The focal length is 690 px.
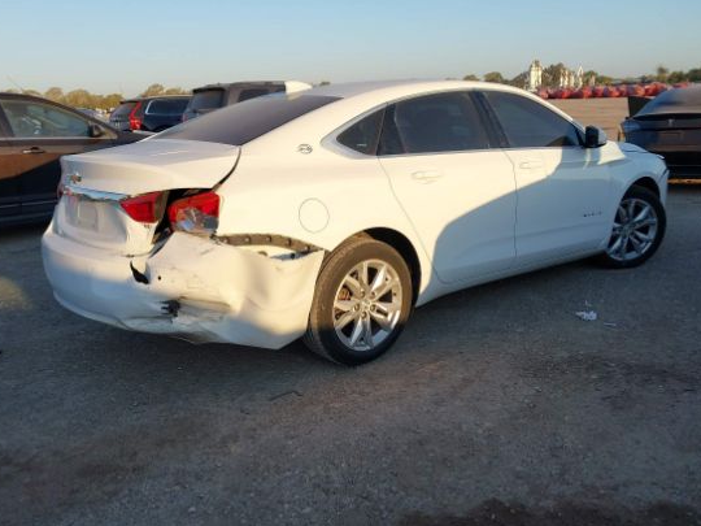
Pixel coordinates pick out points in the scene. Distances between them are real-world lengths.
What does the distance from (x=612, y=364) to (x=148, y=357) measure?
2.70 m

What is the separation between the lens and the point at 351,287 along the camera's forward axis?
390cm

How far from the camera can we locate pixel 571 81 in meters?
65.5

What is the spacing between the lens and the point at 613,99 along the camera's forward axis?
39.6 meters

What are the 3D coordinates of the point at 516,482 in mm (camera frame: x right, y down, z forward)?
(672, 892, 2849)

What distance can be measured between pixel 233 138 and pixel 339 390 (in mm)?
1537

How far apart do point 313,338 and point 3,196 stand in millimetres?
5263

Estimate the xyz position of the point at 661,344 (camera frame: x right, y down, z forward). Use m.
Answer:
(1.87, 0.49, 4.23)

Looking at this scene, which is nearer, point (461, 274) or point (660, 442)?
point (660, 442)

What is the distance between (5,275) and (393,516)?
191 inches

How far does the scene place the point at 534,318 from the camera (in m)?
4.74

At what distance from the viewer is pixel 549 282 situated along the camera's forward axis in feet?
18.3

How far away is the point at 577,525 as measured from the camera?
258 centimetres

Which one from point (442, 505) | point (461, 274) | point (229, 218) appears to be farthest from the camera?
point (461, 274)

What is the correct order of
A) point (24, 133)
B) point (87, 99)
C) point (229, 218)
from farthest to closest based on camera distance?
point (87, 99)
point (24, 133)
point (229, 218)

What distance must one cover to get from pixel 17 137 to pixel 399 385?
5.95 meters

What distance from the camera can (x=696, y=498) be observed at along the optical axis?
8.94 feet

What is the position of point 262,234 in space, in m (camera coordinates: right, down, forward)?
(-0.44, -0.14, 3.44)

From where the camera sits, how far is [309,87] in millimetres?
5072

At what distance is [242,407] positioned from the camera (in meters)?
3.55

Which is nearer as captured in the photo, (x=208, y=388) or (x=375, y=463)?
(x=375, y=463)

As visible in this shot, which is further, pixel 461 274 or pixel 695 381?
pixel 461 274

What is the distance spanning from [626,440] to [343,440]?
127cm
